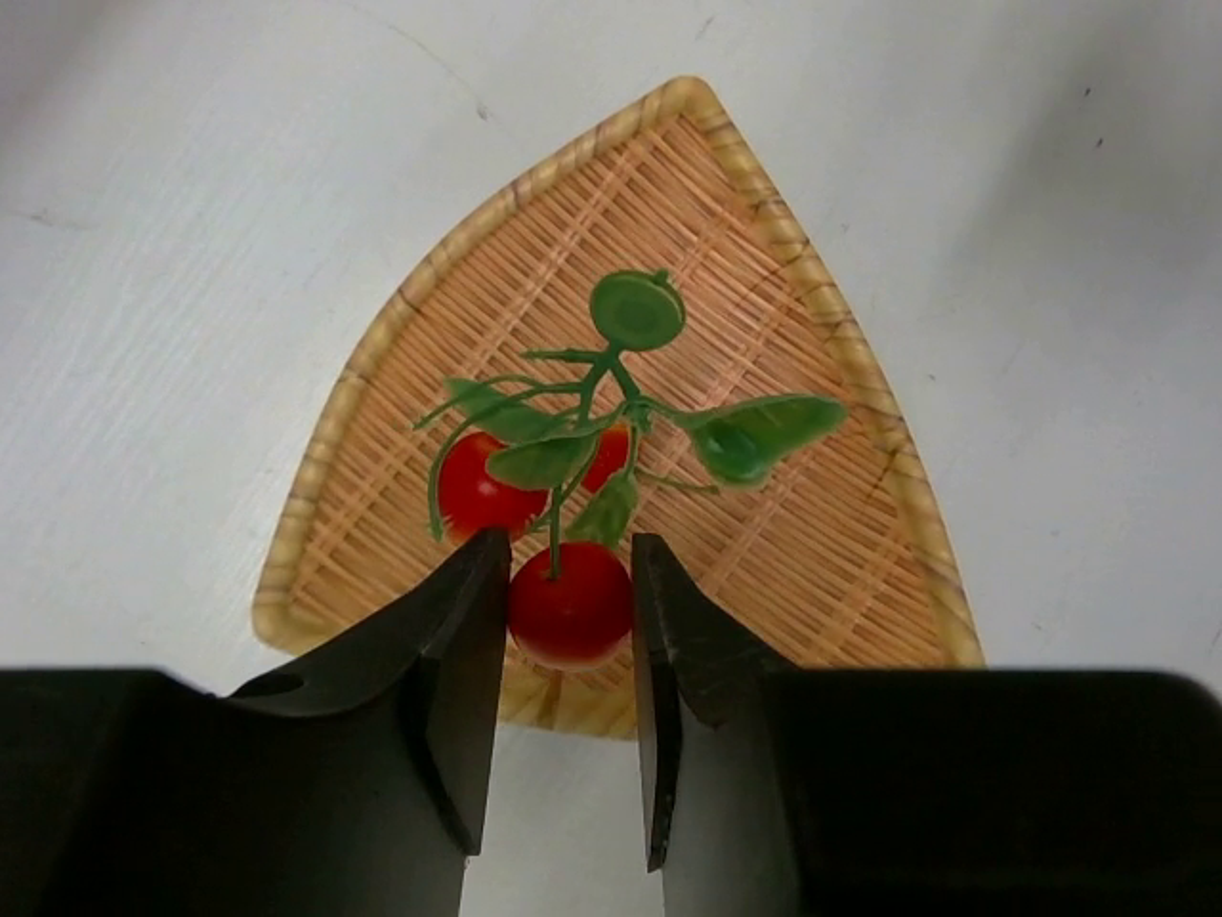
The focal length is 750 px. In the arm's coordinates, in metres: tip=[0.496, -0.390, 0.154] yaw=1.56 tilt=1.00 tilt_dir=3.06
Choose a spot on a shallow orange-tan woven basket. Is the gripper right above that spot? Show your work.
Shallow orange-tan woven basket: at (669, 213)
Where the gripper would land: (569, 550)
Offset right in the picture ≈ 0.042 m
Offset up in the picture ≈ 0.119 m
Picture right, in the arm's axes = (cos(yaw), sin(yaw)) = (cos(1.56), sin(1.56)) = (0.011, 1.000)
Picture up, in the arm's axes = (-sin(yaw), cos(yaw)) = (-1.000, 0.011)
Move = offset right × picture right + offset up × picture up = 0.042 × (0.011, 1.000) + 0.119 × (-1.000, 0.011) = (-0.119, 0.043) m
Target = tip + move = (0.496, -0.390) + (-0.119, 0.043) = (0.377, -0.347) m
Length of the move = √((-0.119)² + 0.043²) = 0.127 m
Lined up (within 0.02 m)? 0.127 ≥ 0.02, so no
